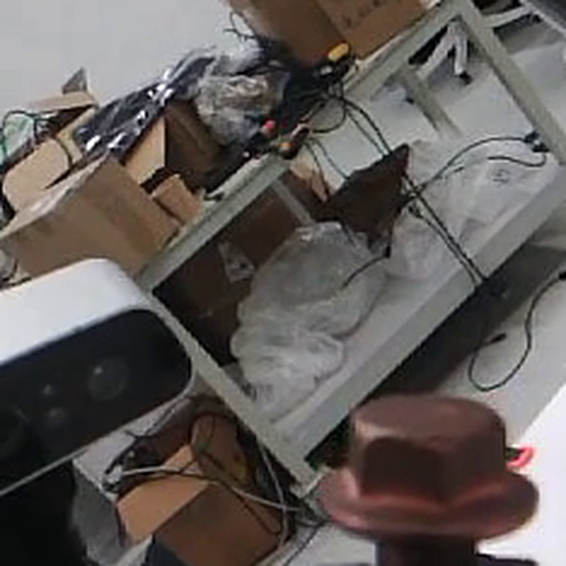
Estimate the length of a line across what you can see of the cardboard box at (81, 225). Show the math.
True span ≈ 19.4 cm
Opposite edges: (48, 192), (130, 274)
Apparent span = √((130 - 48)² + (274 - 192)²) = 116 px
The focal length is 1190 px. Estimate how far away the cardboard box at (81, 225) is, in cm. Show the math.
Distance from the camera = focal length · true span / apparent span = 1190 · 19.4 / 116 = 199.0 cm
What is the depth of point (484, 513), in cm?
10.0
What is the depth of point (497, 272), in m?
2.509
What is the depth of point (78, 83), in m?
3.013
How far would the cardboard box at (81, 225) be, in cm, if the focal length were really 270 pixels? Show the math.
Distance from the camera = focal length · true span / apparent span = 270 · 19.4 / 116 = 45.2 cm
